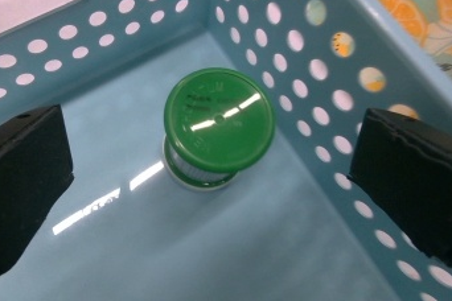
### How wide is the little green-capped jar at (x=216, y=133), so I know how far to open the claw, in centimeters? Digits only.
3.9

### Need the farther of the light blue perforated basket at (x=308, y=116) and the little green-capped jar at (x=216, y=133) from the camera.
light blue perforated basket

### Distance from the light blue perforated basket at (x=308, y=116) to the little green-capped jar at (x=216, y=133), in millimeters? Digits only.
55

